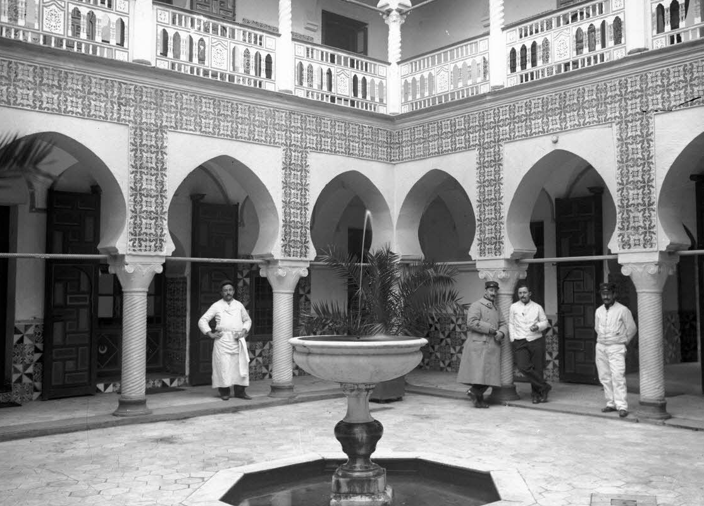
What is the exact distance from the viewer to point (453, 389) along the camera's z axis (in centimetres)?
1113

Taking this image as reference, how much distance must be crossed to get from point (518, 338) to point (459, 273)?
3837 millimetres

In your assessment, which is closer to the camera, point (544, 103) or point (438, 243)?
point (544, 103)

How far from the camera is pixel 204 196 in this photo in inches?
467

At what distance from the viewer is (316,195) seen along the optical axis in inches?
423

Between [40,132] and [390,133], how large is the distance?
545 cm

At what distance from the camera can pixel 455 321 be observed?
43.8 feet

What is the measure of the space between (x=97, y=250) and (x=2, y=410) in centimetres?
267

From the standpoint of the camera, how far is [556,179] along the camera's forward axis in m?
12.0

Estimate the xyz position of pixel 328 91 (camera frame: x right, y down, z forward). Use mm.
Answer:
(-357, -2478, 10847)

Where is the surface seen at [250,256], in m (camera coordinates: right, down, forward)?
(-1.80, 0.07, 12.61)

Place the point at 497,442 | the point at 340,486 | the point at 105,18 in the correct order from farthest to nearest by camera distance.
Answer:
the point at 105,18, the point at 497,442, the point at 340,486

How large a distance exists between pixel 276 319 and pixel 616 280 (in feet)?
18.6

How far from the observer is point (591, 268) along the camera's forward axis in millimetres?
11589

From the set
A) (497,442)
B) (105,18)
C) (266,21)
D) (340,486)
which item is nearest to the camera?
(340,486)

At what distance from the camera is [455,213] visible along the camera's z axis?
13.8 m

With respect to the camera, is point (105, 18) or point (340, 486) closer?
point (340, 486)

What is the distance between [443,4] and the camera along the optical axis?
13383 millimetres

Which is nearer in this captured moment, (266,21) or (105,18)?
(105,18)

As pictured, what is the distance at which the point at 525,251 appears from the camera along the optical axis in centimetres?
1000

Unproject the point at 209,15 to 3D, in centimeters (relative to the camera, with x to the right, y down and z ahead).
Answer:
(-192, -322, 960)

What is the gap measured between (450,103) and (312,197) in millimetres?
2523

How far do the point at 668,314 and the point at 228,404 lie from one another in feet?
29.0
